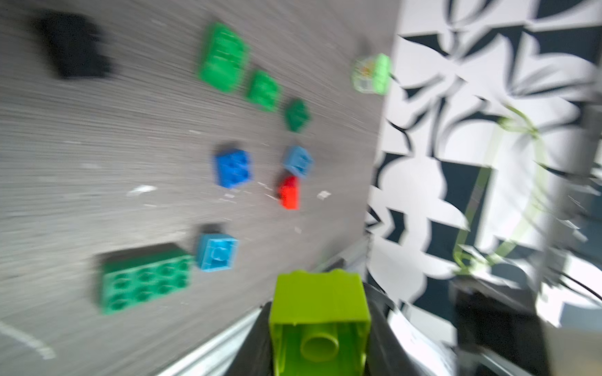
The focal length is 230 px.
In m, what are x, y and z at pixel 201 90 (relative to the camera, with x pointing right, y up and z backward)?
(-0.095, 0.088, -0.229)

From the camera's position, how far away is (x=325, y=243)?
0.519 m

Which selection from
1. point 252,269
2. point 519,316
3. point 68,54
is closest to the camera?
point 68,54

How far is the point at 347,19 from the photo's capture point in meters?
0.418

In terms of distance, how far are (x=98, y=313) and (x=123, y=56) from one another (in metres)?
0.190

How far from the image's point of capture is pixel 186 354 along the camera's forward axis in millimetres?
277

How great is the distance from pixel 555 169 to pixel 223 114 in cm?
73.1

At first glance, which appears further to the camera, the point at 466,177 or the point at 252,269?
the point at 466,177

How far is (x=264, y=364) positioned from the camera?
0.232 ft

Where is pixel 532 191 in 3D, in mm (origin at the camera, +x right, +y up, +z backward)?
(572, -8, -530)

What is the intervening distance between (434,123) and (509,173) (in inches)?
8.65

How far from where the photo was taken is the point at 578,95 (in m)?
0.475

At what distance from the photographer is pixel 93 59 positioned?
0.144m

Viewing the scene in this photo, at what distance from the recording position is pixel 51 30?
0.130 metres

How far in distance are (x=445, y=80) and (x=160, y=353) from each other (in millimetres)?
798

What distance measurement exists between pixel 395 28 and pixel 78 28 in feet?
2.364

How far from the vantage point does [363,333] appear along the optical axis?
72 millimetres

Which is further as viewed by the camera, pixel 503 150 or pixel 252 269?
pixel 503 150

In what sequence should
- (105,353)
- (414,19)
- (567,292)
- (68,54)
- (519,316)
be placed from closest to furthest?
(68,54) → (519,316) → (105,353) → (567,292) → (414,19)

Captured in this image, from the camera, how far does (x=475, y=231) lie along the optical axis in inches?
23.65

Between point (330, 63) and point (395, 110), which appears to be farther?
point (395, 110)

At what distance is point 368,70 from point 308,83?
0.157 m

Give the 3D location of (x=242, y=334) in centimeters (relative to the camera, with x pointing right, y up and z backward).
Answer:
(-8.5, -20.1, -34.6)
